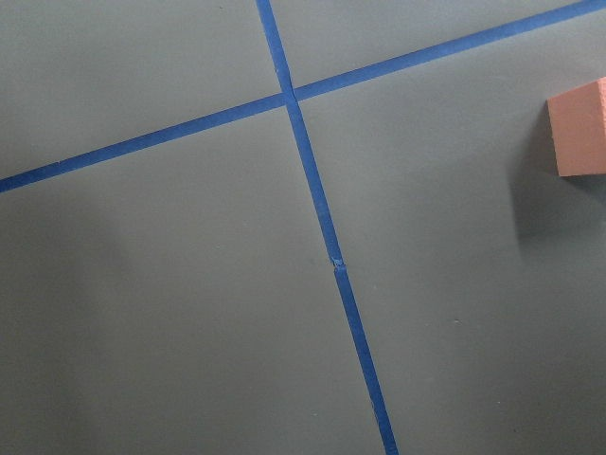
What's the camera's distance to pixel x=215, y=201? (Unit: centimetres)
~34.4 centimetres
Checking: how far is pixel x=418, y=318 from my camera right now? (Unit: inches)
~13.6 inches
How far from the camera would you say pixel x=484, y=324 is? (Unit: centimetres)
~34.4 centimetres
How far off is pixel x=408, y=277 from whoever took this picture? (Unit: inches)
~13.5 inches
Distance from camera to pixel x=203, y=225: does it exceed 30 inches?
no
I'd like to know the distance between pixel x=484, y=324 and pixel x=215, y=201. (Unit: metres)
~0.231 metres
